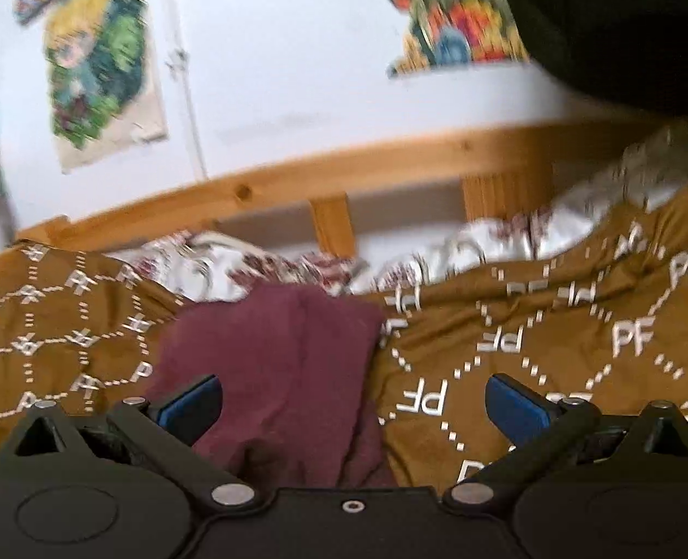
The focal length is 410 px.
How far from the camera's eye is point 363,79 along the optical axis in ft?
1.640

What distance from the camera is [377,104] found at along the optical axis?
1.671 ft

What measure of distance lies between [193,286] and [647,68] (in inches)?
20.12

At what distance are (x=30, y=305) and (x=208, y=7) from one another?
1.569 feet

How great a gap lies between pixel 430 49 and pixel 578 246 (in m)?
0.339

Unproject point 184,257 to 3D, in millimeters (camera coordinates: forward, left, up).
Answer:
(506, 209, 29)

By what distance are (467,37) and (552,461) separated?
549mm

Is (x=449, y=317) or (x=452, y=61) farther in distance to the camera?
(x=452, y=61)

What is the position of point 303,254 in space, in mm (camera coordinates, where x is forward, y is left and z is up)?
(518, 52, 32)

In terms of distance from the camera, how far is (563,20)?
21.4 cm

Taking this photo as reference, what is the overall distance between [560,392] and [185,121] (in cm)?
59.0

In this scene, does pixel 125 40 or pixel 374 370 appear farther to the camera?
pixel 125 40

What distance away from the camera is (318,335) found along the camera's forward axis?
1.024 feet

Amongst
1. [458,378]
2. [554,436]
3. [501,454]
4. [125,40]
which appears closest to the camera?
[554,436]

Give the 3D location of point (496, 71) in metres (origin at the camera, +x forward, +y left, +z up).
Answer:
(0.468, -0.203, 0.279)

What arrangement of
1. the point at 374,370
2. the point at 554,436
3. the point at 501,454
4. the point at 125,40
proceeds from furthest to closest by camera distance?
the point at 125,40 → the point at 374,370 → the point at 501,454 → the point at 554,436

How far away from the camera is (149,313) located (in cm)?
43.8

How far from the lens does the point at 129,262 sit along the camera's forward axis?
1.610ft

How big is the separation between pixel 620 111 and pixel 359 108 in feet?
1.185

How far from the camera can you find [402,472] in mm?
238

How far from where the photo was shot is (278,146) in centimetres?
55.0

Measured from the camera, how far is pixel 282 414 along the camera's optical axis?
27.9 centimetres
